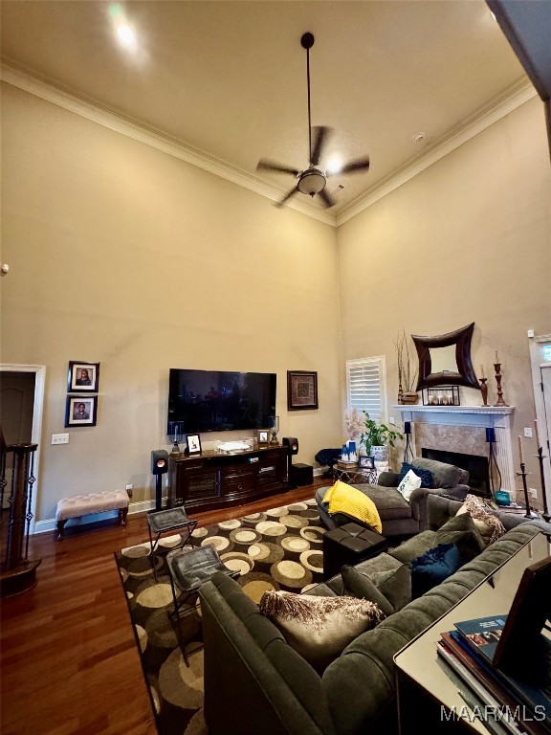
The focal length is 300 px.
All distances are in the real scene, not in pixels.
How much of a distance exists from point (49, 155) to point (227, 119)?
2.70m

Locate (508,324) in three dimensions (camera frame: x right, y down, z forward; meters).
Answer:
(3.39, -0.62, 4.36)

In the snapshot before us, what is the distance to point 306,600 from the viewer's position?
1274 mm

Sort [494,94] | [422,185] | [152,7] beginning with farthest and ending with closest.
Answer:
[422,185]
[494,94]
[152,7]

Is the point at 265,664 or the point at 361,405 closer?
the point at 265,664

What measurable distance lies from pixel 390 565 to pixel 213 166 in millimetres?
6655

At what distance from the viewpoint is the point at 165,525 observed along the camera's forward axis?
9.32ft

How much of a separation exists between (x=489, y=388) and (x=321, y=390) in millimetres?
3111

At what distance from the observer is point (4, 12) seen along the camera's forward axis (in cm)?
350

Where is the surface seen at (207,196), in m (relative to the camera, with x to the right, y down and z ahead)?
(-1.28, -3.19, 5.60)

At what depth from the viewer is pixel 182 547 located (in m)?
3.34

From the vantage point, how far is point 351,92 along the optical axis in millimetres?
4453

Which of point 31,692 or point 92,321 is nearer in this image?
point 31,692

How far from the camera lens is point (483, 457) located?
179 inches

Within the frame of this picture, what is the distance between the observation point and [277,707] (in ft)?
2.96

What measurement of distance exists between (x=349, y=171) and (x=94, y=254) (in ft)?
12.5

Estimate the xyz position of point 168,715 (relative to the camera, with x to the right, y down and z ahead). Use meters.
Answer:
(-0.58, 1.89, 1.62)

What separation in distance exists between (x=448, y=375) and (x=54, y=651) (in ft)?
18.2

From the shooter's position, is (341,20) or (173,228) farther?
(173,228)

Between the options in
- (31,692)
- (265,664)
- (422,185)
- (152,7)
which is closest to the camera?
(265,664)

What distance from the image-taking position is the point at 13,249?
3906 mm

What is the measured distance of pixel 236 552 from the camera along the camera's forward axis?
3227 mm

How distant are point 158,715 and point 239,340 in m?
4.71
